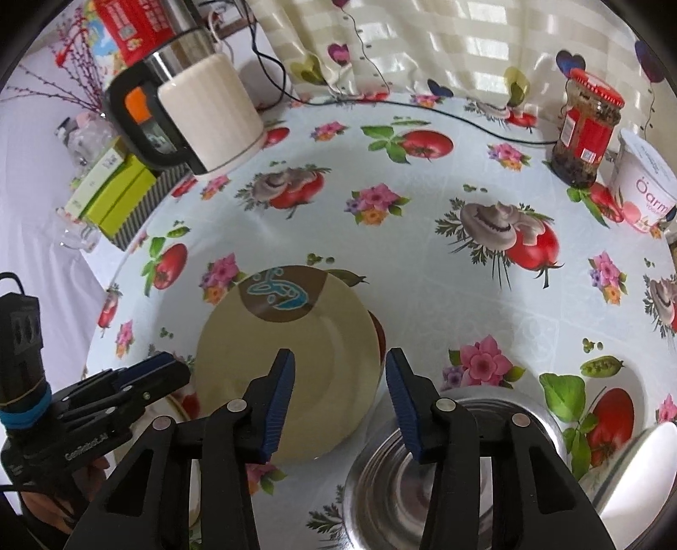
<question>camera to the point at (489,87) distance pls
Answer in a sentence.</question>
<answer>In camera coordinates, the point at (489,87) has a depth of 9.8 inches.</answer>
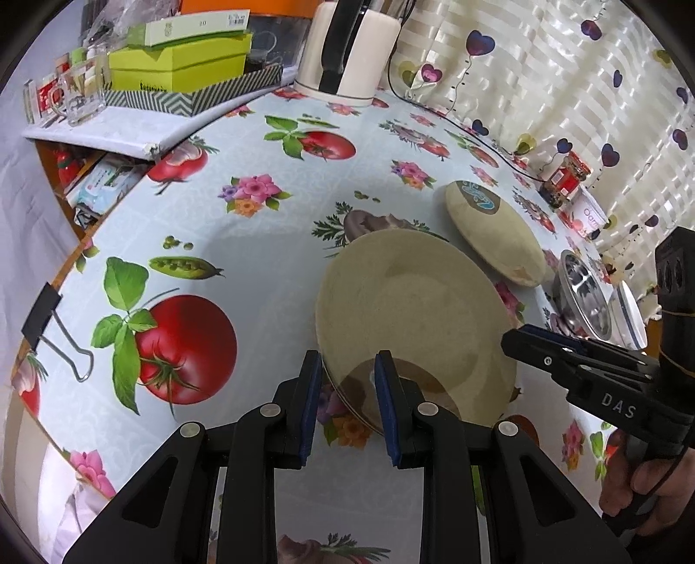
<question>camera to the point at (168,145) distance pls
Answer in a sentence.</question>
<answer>In camera coordinates, the point at (168,145) has a depth of 9.0 inches.</answer>
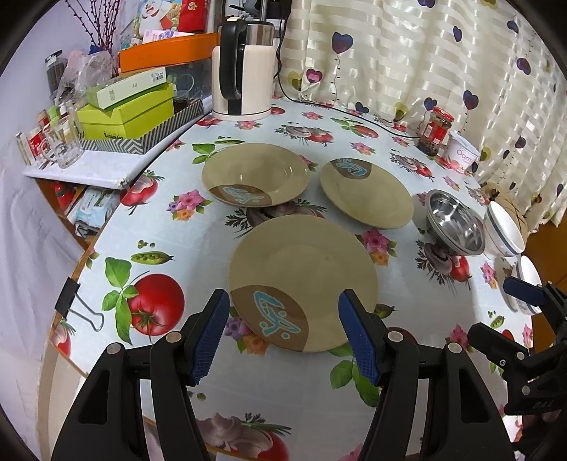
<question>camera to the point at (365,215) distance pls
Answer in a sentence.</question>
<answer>In camera coordinates, the point at (365,215) has a depth of 10.5 inches.</answer>
